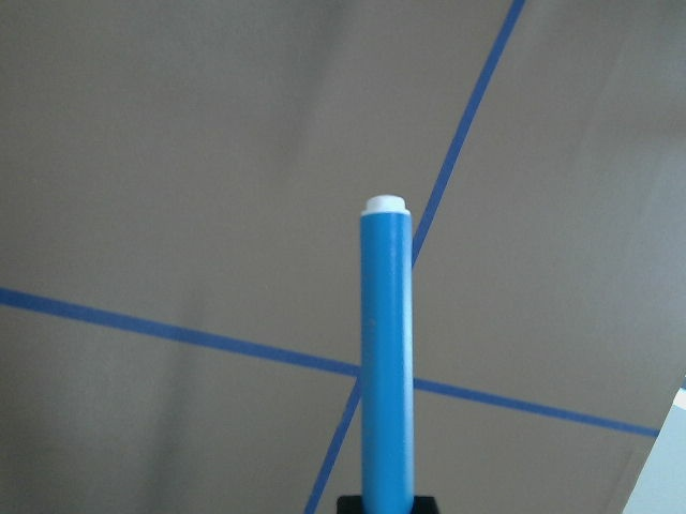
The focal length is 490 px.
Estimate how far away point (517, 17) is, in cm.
37.4
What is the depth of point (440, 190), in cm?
38.3
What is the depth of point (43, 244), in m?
0.288
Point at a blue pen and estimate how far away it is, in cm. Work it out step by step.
Position in the image: (384, 222)
Opposite edges: (362, 354), (410, 354)
Size in the image = 410 - 362 = 48 px
True size ≈ 1.3 cm
Distance = focal length · true size / size in the image = 490 · 1.3 / 48 = 13.3 cm
